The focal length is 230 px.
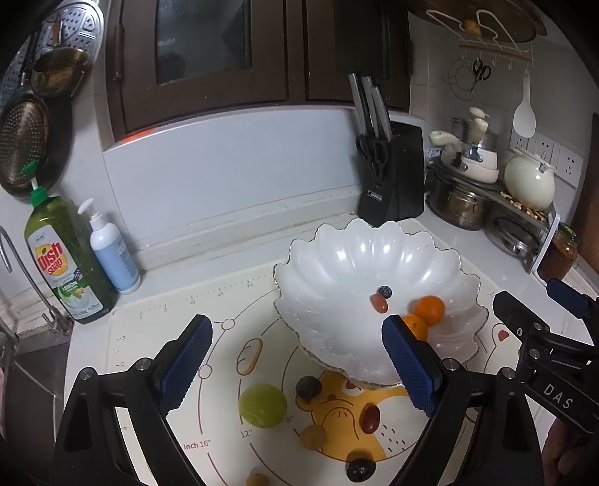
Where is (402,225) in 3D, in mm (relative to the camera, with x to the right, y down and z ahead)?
(241, -66, 486)

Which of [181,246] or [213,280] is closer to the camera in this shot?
[213,280]

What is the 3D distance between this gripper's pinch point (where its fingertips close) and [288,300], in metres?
0.146

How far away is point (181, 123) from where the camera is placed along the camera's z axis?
1.024ft

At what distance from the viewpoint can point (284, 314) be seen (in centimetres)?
24.1

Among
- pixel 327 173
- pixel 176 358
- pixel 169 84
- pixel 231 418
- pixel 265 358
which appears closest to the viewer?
pixel 176 358

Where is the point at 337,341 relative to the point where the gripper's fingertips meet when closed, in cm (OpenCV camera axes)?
(5.2, 7.5, 14.0)

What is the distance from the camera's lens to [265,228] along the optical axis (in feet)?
1.562

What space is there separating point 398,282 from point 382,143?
250 mm

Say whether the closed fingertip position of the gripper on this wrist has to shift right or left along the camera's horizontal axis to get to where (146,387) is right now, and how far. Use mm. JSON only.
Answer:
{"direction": "left", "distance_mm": 50}

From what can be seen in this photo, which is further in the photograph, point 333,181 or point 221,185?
point 333,181

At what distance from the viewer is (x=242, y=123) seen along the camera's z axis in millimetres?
349

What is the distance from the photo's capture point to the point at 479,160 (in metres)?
0.394

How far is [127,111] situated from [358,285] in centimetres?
52.7

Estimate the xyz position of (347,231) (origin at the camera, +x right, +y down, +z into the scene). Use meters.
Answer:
(0.084, -0.038, 0.375)

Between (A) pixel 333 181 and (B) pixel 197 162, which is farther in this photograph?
(A) pixel 333 181

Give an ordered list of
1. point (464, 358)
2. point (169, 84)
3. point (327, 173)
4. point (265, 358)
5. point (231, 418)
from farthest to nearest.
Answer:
point (327, 173), point (169, 84), point (265, 358), point (231, 418), point (464, 358)

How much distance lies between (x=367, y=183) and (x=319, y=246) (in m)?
0.230

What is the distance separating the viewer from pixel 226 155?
0.371m

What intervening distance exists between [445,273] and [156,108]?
584 millimetres

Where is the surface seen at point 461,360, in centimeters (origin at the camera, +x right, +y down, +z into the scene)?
(17.1, 11.1, 17.6)

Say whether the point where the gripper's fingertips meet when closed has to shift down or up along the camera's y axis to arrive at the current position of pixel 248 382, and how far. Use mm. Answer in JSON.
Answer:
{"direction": "down", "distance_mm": 116}

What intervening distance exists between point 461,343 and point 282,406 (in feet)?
0.700

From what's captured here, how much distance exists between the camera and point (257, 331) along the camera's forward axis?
11.67 inches

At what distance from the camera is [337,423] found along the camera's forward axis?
194mm

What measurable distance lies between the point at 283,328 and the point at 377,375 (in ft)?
0.460

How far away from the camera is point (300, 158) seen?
439 millimetres
